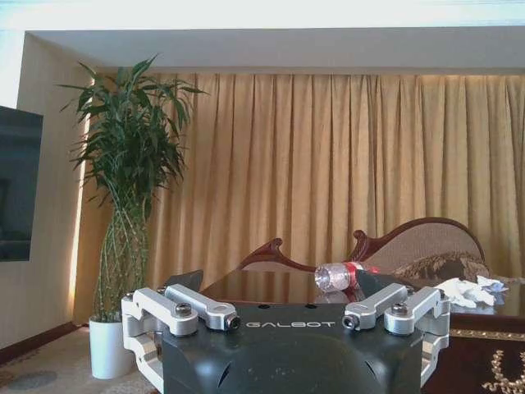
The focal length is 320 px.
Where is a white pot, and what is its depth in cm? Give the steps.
Location: (111, 361)
Edges: (110, 323), (114, 378)
Size in the image = sqrt((114 - 110)^2 + (378 - 323)^2) = 55 px
Actual size: about 34.1 cm
Distance from the camera = focal length * actual size / size in the image = 320 * 34.1 / 55 = 198.4 cm
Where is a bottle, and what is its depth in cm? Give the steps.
Location: (334, 277)
Edges: (337, 262), (340, 290)
Size in the image = sqrt((340 - 337)^2 + (290 - 262)^2) = 28 px
Actual size: about 6.8 cm
Distance from the camera = focal length * actual size / size in the image = 320 * 6.8 / 28 = 77.7 cm
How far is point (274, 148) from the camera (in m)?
2.82
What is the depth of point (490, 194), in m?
2.67
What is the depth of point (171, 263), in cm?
277.8
